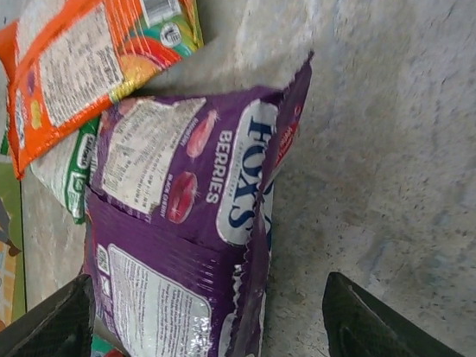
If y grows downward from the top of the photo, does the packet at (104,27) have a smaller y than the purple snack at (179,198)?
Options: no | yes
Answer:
yes
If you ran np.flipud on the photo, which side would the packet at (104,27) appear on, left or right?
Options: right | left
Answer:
left
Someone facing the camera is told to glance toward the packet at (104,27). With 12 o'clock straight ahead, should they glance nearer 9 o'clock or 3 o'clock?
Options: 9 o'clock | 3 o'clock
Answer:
3 o'clock
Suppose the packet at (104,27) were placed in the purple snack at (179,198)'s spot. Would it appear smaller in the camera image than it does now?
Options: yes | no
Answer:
no
